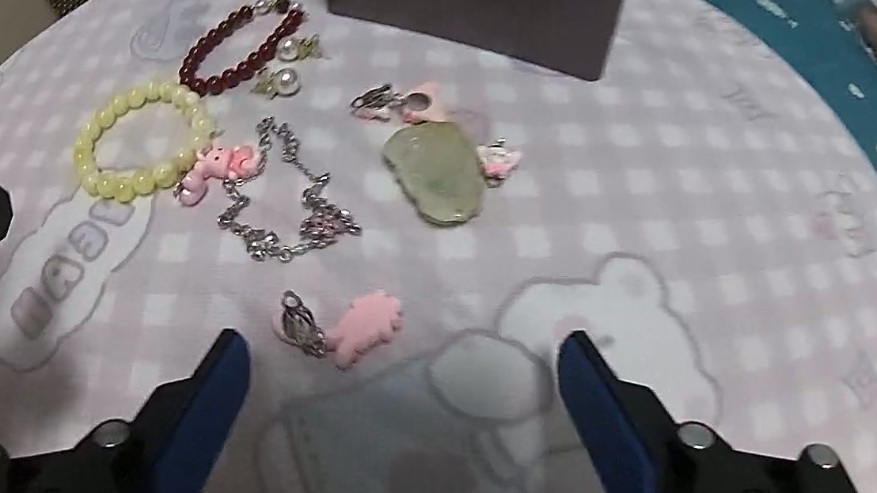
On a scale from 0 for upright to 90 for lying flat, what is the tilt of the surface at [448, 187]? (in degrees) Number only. 84
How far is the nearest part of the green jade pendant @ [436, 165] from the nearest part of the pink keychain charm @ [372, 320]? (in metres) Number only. 0.029
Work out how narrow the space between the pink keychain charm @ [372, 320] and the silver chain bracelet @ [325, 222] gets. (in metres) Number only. 0.013
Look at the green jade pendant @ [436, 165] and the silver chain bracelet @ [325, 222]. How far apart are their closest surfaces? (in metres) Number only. 0.019
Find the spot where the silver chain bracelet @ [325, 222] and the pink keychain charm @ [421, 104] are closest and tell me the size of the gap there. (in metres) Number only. 0.039
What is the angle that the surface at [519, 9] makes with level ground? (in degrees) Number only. 89
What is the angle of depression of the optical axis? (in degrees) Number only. 59
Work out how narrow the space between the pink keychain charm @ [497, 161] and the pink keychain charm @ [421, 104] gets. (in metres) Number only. 0.020
